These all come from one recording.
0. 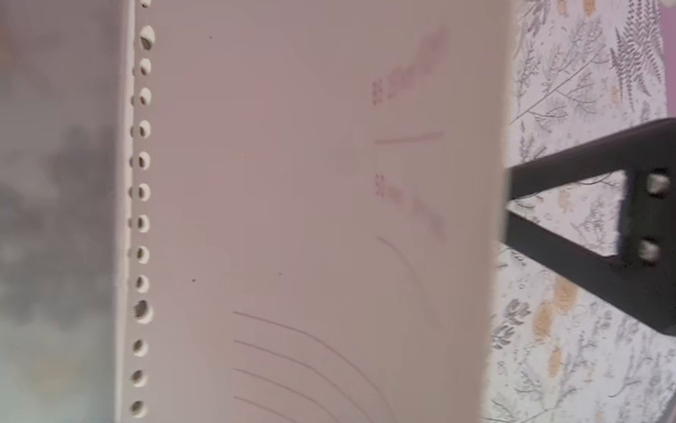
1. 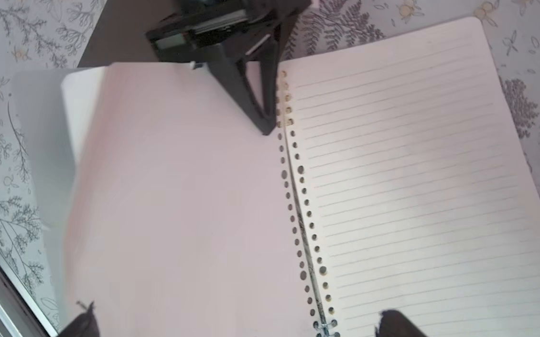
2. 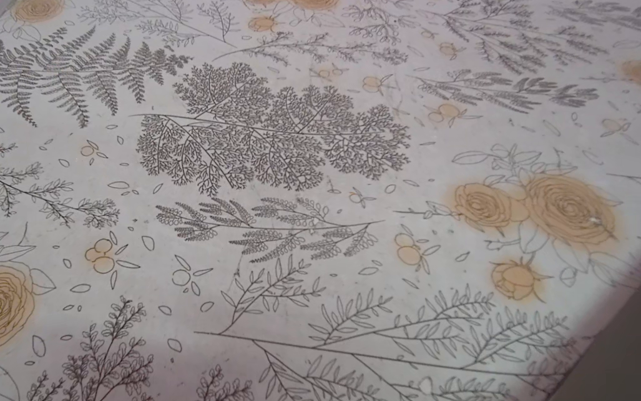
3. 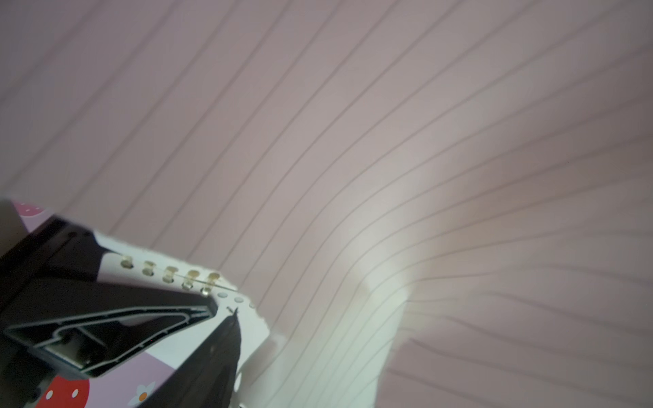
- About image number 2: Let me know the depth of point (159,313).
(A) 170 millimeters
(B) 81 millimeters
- (A)
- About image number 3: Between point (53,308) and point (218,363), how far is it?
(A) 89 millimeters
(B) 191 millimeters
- (A)
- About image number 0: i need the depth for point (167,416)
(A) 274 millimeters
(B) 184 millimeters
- (B)
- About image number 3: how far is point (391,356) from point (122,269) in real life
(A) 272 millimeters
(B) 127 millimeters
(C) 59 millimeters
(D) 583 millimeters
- (B)
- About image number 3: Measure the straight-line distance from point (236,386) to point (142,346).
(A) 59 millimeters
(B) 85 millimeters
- (A)
